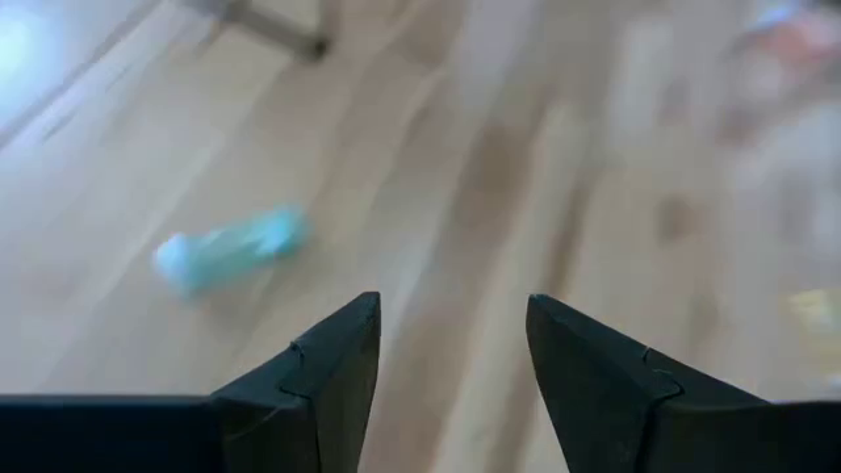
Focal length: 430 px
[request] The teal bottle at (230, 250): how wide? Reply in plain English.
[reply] I'd estimate 28 mm.
